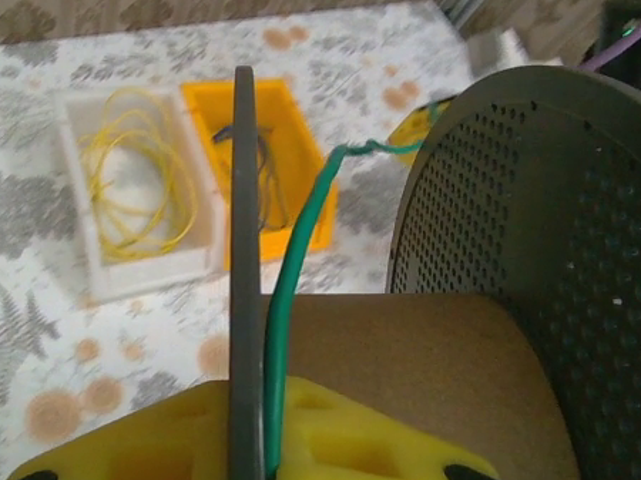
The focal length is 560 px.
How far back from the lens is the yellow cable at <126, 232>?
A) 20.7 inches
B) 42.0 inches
A
